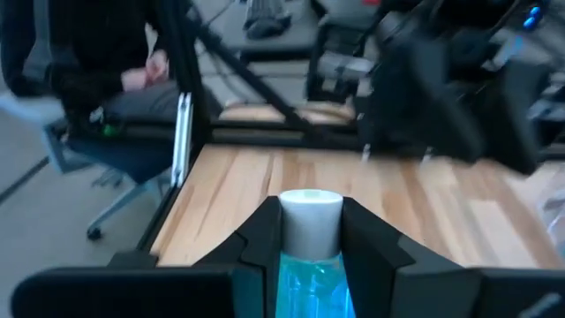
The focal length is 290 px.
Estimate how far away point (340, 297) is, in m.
0.097
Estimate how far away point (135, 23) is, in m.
0.854
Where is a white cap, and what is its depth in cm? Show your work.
Position in the image: (311, 220)
Endpoints: (310, 189), (310, 260)
Size in the image = 260 - 189 = 71 px
Real size ≈ 2.4 cm
Distance from the camera = focal length × real size / size in the image = 290 × 2.4 / 71 = 9.8 cm
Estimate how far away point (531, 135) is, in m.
0.135
